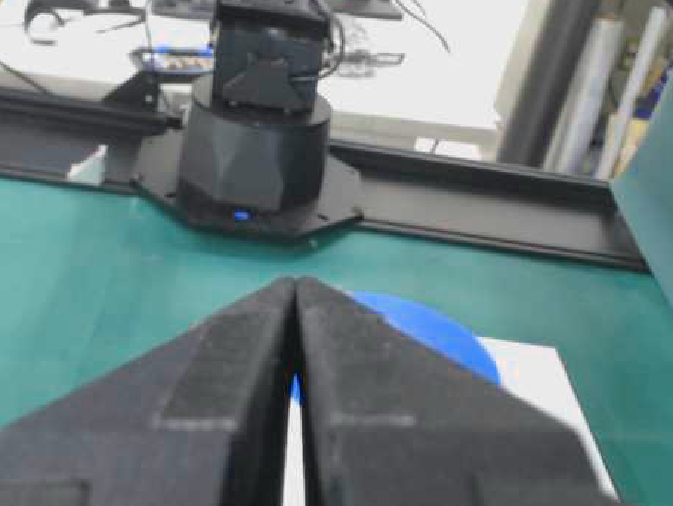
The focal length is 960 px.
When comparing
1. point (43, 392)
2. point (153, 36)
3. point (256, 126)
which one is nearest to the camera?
point (43, 392)

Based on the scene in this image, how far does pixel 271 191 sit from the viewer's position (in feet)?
2.529

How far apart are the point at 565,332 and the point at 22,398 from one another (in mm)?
391

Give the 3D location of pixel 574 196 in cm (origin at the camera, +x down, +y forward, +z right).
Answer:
(-5.4, 93.4, 22.8)

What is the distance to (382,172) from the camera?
92.0cm

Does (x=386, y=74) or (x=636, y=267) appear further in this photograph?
(x=386, y=74)

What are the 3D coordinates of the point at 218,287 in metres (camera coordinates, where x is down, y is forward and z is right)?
(0.025, 0.696, -0.086)

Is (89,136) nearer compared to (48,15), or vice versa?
(89,136)

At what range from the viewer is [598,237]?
867mm

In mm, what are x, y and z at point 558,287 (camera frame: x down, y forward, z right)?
(28, 777, 178)

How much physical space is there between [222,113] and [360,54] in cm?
55.1

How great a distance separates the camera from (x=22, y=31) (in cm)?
113.0

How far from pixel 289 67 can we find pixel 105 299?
0.727ft

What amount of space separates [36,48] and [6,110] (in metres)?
0.200

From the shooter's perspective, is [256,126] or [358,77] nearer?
[256,126]

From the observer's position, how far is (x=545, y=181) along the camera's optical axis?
929 mm

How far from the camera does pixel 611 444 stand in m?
0.611

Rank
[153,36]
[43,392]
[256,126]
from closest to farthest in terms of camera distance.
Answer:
[43,392] < [256,126] < [153,36]

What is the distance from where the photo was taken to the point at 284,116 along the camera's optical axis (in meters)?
0.758

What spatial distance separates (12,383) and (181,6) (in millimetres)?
794

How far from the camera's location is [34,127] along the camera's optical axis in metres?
0.890

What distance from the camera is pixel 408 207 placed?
2.835ft

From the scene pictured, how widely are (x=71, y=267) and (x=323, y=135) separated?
22.7 cm
